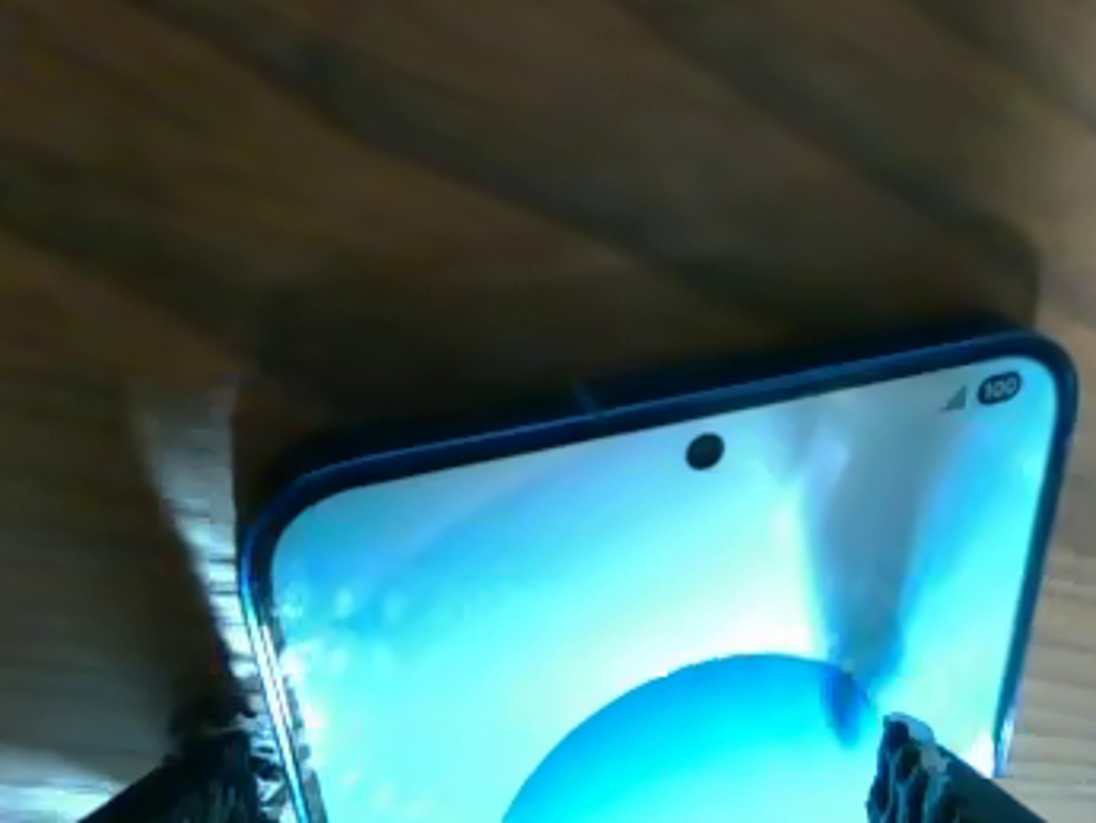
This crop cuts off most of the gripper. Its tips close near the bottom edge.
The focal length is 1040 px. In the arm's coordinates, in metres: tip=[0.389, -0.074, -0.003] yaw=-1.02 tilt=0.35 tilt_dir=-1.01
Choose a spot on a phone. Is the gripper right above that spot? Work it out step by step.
Phone: pixel (605, 608)
Spot straight below the gripper: (555, 784)
Gap right in the image ≈ 0.005 m
Gap up in the image ≈ 0.019 m
Image right, in the arm's axes = (cos(yaw), sin(yaw)) = (cos(-1.02), sin(-1.02)) = (0.523, -0.852)
Image up, in the arm's axes = (-sin(yaw), cos(yaw)) = (0.852, 0.523)
Move = gap right × image right + gap up × image up = 0.005 × (0.523, -0.852) + 0.019 × (0.852, 0.523) = (0.019, 0.006) m
New position = tip + move = (0.389, -0.074) + (0.019, 0.006) = (0.408, -0.068) m
Distance to move = √(0.019² + 0.006²) = 0.01992 m
Lined up (within 0.02 m)? 0.01992 < 0.02, so yes
